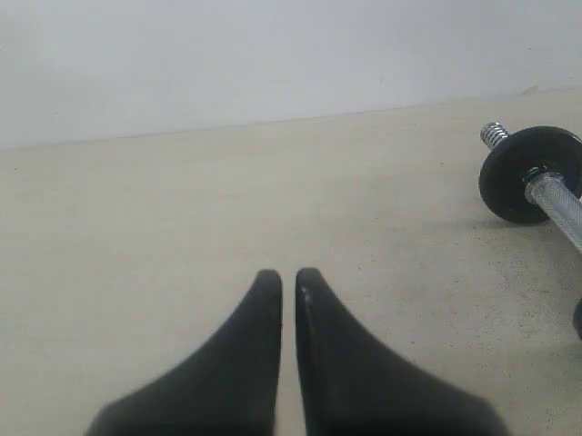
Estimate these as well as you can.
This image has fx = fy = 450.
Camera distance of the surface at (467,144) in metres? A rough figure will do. 0.57
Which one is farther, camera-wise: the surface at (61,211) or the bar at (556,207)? surface at (61,211)
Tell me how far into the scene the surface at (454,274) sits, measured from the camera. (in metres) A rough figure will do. 0.38
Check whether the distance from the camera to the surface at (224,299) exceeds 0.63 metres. No
